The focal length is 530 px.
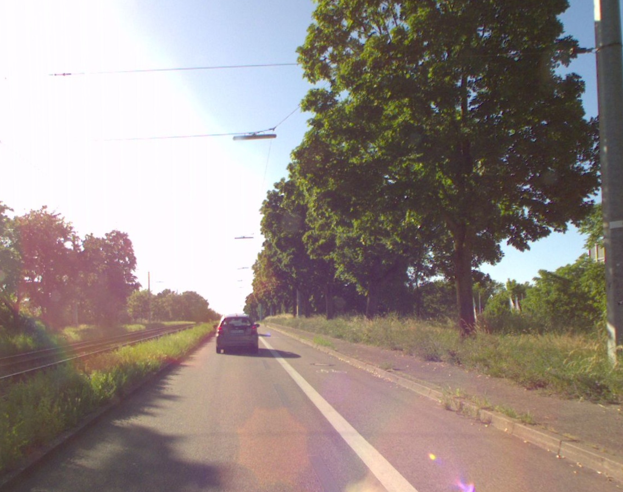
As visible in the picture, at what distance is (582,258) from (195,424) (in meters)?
83.7

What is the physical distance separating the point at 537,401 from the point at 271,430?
4201 millimetres

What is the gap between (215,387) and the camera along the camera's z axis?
10.4 m

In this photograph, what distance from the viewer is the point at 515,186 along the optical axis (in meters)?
15.4

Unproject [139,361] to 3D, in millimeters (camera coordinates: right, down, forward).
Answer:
(-3807, 2472, 11039)

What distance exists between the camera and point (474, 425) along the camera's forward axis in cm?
731

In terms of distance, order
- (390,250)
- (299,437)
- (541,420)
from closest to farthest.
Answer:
(299,437), (541,420), (390,250)

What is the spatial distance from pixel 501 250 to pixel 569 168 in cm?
1159

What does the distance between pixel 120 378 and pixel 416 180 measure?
939 centimetres

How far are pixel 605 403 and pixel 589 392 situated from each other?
0.57 meters

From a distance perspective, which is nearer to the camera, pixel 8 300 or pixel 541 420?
pixel 541 420

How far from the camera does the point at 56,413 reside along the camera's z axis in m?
6.18

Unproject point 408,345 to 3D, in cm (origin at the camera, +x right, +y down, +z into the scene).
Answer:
(273, 291, 1608)

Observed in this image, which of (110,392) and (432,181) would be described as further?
(432,181)

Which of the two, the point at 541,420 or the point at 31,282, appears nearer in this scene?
the point at 541,420

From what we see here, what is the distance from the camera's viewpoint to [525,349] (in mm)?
11710

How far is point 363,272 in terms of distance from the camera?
33.6m

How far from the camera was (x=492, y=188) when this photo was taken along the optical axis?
13.8 metres

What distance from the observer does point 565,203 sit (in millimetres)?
15145

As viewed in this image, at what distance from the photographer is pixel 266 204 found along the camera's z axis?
39967 mm

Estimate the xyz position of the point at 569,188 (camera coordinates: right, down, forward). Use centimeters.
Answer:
(597, -127, 1403)

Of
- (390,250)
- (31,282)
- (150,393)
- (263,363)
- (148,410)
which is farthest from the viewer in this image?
(31,282)

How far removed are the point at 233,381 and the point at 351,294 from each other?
47.5 meters
